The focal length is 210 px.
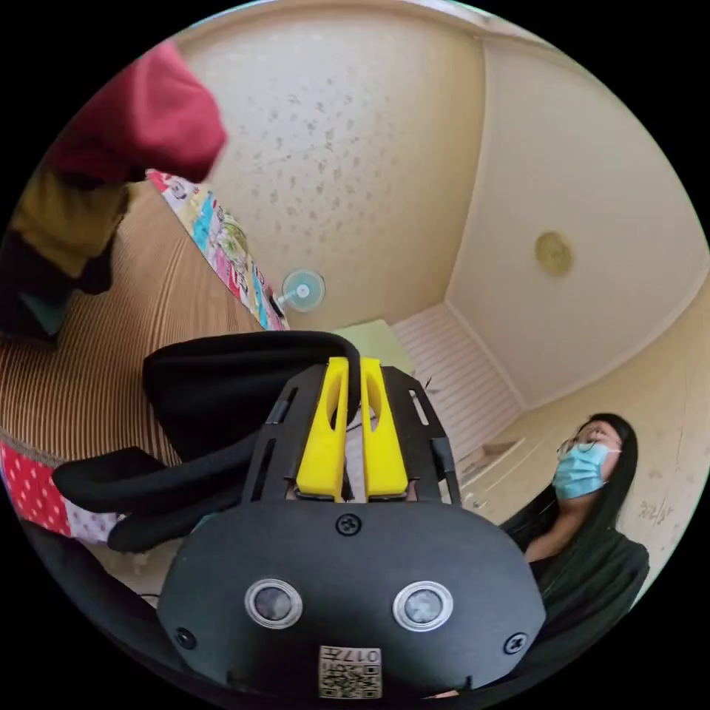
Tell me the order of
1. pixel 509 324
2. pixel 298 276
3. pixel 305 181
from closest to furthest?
pixel 305 181, pixel 298 276, pixel 509 324

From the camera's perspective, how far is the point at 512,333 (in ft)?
7.425

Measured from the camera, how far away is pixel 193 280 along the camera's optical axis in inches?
19.23

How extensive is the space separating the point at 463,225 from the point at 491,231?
1.272 feet

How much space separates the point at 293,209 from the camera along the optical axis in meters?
1.213

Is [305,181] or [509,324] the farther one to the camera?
[509,324]

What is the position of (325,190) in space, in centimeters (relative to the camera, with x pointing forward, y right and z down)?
(118.5, -24.7, -123.3)

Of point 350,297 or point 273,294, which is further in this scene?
point 350,297

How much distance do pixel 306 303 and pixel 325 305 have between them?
631 millimetres

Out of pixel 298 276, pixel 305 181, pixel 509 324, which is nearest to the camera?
pixel 305 181

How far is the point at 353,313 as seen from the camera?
255.1 cm

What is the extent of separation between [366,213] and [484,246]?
1.557m

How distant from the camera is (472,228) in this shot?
2029 mm

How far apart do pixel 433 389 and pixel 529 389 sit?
1.387 meters

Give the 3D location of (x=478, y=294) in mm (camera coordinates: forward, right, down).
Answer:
(2562, 1675, -951)

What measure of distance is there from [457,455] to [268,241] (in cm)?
301.9

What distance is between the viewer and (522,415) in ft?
7.718

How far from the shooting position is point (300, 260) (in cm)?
161.9

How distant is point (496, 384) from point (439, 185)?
104.51 inches

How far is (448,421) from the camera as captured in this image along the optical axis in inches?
100.02

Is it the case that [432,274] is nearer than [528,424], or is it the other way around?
[528,424]

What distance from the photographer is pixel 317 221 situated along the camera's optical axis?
1.380 metres

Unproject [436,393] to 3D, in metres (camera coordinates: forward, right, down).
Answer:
(2.713, 1.051, 0.425)
